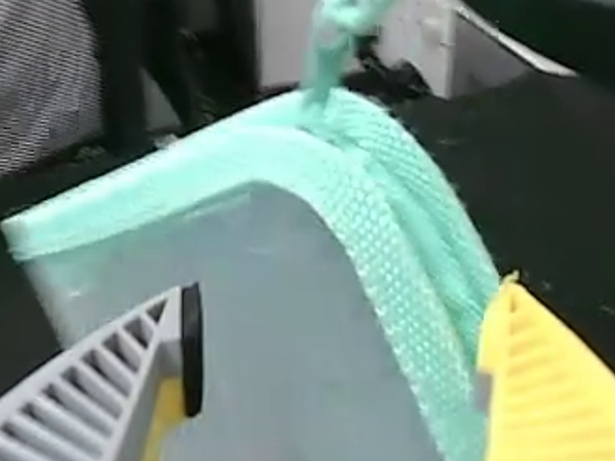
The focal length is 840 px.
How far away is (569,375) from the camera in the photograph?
0.367 feet

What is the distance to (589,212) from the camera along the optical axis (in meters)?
0.486

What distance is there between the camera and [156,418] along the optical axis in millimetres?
112

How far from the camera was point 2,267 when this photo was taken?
1.736 ft

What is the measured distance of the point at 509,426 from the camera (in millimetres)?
106

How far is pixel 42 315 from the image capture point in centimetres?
48.5

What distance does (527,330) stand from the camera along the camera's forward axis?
0.120m

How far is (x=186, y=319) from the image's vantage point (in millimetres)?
122
